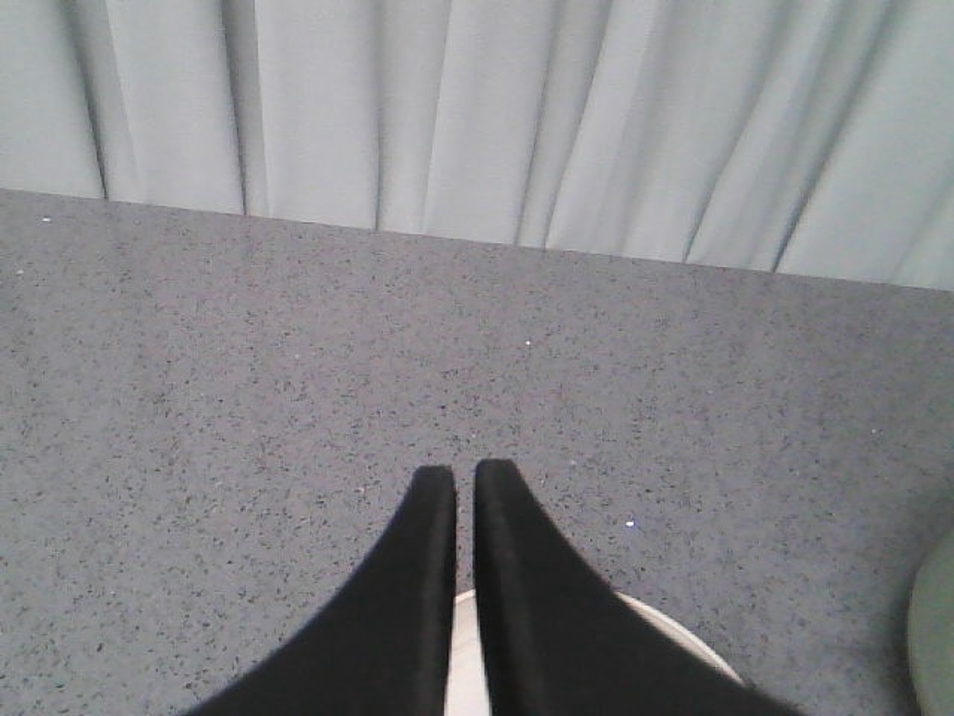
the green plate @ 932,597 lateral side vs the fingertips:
right
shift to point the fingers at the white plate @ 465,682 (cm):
right: 0.6, down: 21.1
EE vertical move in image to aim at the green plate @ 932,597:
down
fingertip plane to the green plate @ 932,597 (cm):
18.0
